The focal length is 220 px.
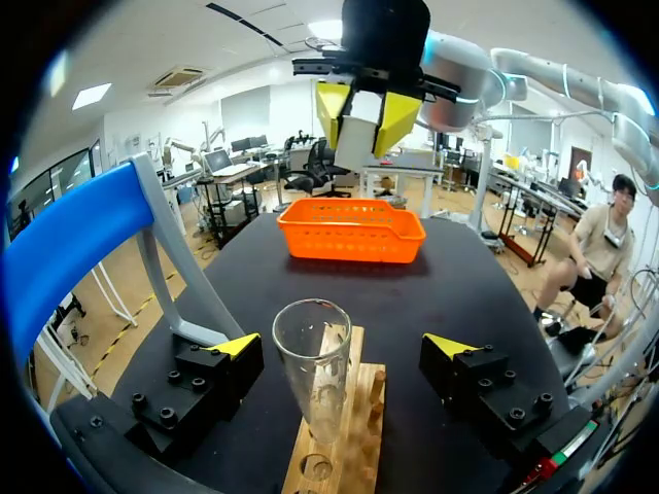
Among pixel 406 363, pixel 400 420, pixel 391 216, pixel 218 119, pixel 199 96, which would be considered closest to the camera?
pixel 400 420

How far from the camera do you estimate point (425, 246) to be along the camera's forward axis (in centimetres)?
49.9

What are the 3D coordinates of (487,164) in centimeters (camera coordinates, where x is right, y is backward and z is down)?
(153.0, -173.5, -96.8)

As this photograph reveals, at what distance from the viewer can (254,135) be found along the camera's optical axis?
4767 millimetres

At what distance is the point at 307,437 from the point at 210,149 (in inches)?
127.61

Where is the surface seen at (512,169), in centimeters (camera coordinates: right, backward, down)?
(314.8, -282.2, -161.1)

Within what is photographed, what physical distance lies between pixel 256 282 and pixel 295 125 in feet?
17.610

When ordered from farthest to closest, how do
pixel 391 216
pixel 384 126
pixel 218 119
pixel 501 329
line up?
pixel 218 119
pixel 391 216
pixel 501 329
pixel 384 126

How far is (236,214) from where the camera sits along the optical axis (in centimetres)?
233.4

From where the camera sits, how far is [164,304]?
24.2 centimetres

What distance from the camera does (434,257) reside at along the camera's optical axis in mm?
458

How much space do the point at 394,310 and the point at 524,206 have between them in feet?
13.395

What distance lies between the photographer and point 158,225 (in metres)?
0.154

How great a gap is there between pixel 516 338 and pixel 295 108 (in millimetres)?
5675

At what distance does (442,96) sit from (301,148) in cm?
395.9

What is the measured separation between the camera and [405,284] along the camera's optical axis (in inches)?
15.18

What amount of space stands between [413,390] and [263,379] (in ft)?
0.606

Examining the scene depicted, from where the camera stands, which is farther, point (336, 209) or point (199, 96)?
point (199, 96)

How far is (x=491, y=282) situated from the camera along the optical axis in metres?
0.377

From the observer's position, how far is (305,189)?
6.592 ft

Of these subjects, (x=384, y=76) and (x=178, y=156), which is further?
(x=178, y=156)

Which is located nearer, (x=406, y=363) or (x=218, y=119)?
(x=406, y=363)

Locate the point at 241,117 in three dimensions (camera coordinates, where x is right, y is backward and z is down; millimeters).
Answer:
(-2604, -4500, -3705)
